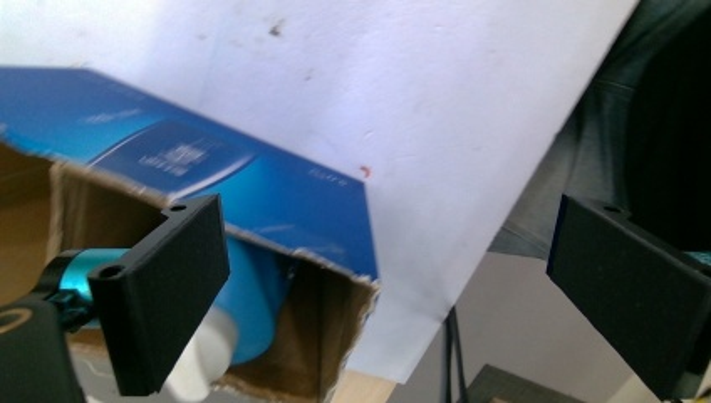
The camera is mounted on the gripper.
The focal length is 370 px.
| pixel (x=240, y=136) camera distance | 29.4 centimeters. |
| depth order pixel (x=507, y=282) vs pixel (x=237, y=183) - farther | Pixel (x=507, y=282). |
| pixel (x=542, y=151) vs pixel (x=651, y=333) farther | Pixel (x=542, y=151). |
